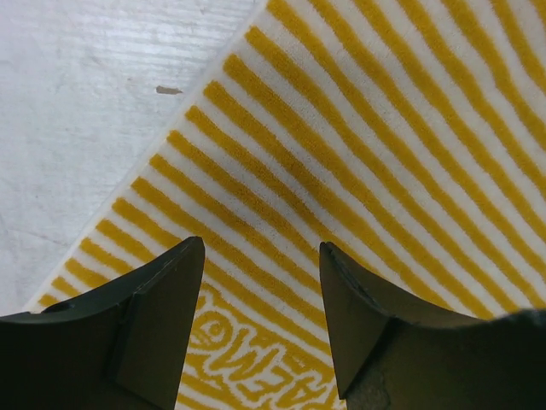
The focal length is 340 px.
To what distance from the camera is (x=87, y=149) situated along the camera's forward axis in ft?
0.569

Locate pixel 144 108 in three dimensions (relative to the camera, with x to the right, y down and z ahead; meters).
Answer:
(-0.064, -0.051, 0.169)

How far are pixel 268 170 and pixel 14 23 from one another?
0.446ft

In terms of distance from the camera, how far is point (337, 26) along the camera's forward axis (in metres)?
0.164

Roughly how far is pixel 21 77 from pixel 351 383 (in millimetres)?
192

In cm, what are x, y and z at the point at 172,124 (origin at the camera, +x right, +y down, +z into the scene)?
(-5.1, -4.4, 17.3)

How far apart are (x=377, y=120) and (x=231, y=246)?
0.359 feet

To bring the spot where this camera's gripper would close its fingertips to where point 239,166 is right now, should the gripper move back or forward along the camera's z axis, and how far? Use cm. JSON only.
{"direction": "forward", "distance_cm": 3.5}

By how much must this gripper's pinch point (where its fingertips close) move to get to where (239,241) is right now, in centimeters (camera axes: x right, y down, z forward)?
(-1.4, 0.2, 5.1)

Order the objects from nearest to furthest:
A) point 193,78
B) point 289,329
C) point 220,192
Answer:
point 193,78
point 220,192
point 289,329

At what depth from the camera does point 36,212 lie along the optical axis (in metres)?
0.182

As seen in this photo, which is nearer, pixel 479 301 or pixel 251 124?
pixel 251 124

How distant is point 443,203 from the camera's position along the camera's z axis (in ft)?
0.670

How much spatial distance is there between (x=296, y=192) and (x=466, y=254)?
0.124 metres

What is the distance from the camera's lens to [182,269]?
11.8 centimetres

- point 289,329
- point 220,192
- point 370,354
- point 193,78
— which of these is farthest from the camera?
point 289,329

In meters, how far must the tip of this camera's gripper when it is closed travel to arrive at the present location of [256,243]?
0.053

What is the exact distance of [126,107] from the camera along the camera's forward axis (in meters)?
0.168

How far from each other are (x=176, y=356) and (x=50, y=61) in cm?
14.7

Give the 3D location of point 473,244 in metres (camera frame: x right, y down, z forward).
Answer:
(0.133, 0.023, 0.218)

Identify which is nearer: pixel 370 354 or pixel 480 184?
pixel 370 354

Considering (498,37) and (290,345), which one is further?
(290,345)

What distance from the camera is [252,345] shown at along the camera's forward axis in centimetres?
22.9

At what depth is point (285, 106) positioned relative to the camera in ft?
0.575

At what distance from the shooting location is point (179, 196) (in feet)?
0.614

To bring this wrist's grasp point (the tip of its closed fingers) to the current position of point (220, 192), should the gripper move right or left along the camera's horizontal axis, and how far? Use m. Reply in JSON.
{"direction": "left", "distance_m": 0.023}
